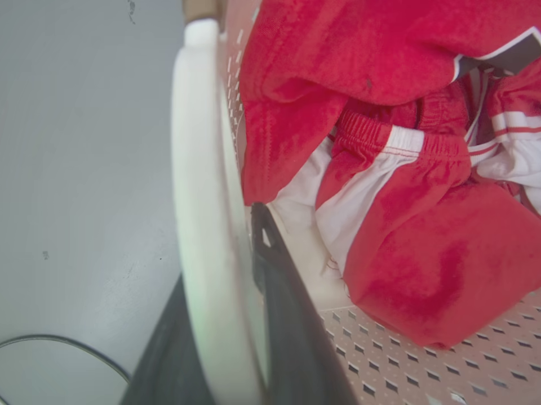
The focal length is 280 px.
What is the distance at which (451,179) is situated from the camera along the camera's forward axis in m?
0.215

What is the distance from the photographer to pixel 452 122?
0.208 m

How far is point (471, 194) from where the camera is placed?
0.216 m

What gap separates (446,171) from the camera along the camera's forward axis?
0.707 feet
